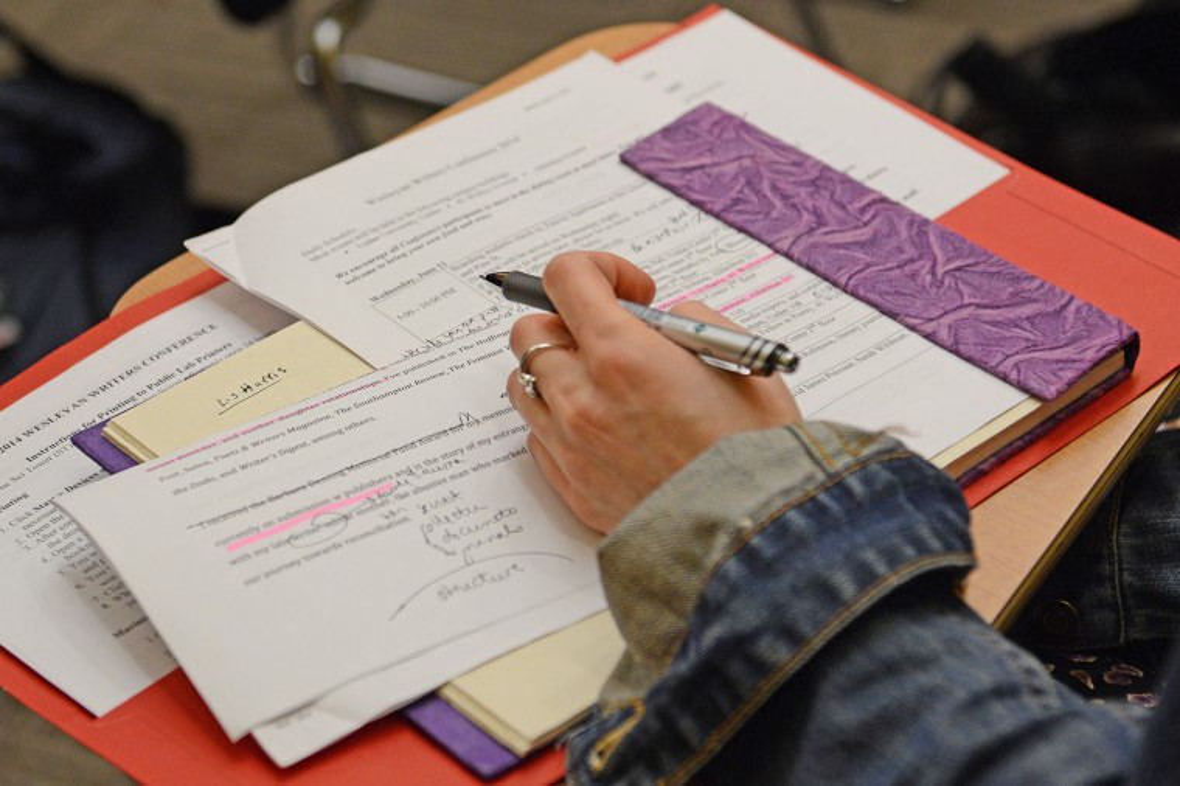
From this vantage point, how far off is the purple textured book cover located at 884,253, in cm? ~85.5 cm
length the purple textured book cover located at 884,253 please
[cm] ~22.1 cm
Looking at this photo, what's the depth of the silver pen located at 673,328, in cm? ~75.6 cm
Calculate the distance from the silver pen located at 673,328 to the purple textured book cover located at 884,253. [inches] ~5.5 in
